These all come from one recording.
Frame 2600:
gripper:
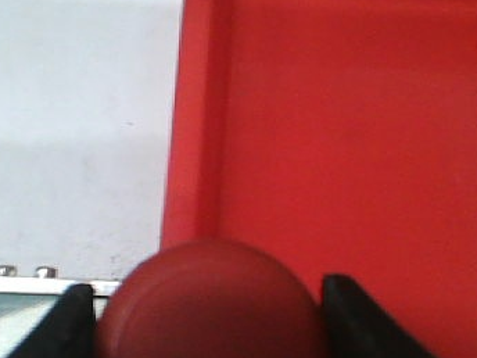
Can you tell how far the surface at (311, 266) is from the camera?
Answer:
Approx. 29.8 centimeters
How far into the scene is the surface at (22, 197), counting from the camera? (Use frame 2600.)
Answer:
Approx. 29.9 centimeters
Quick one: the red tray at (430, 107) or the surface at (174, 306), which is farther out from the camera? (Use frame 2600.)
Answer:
The red tray at (430, 107)
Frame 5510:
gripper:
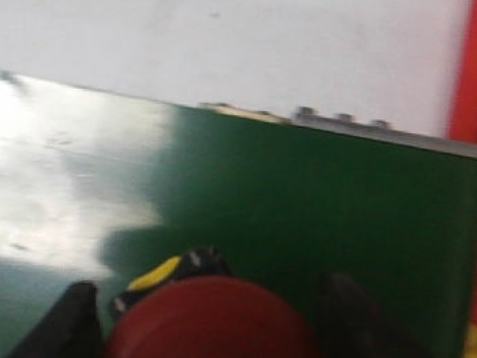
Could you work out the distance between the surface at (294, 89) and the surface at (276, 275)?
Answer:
Approx. 11.0 centimeters
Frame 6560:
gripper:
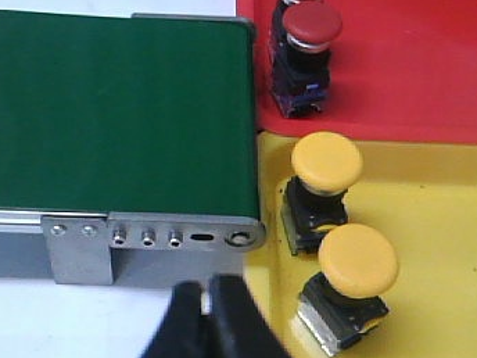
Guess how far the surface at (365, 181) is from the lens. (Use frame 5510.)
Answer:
Approx. 24.2 centimeters
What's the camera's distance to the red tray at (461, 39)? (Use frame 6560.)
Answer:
Approx. 53.5 centimeters
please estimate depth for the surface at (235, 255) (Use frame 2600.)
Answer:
Approx. 11.1 centimeters
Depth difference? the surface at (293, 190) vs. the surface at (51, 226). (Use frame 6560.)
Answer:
Approx. 5.2 centimeters
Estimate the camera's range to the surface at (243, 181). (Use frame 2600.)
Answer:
Approx. 30.8 centimeters
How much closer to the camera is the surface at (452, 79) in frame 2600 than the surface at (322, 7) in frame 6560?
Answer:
10.1 centimeters
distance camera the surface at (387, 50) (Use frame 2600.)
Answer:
Approx. 33.1 centimeters
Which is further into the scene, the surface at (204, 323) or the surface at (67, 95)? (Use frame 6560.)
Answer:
The surface at (67, 95)
